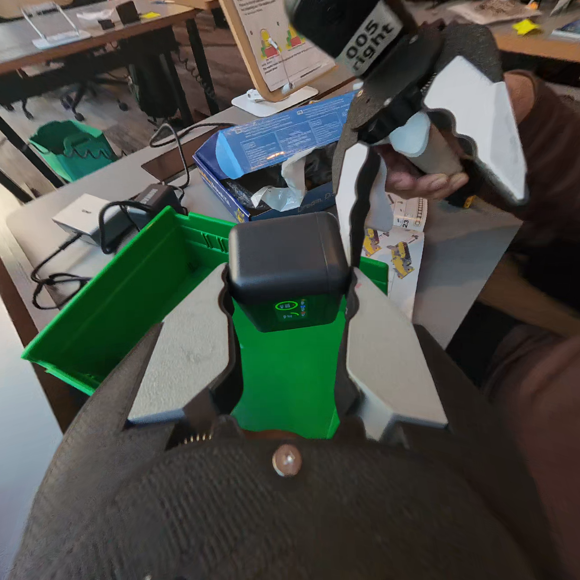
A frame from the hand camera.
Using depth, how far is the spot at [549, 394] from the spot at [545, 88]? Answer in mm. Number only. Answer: 305
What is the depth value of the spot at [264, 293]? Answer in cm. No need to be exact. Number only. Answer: 12
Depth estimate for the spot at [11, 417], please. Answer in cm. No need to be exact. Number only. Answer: 21
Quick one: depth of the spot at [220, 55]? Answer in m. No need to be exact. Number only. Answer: 2.98
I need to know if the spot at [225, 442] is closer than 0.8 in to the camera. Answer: No
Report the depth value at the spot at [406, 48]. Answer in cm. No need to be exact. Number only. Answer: 17
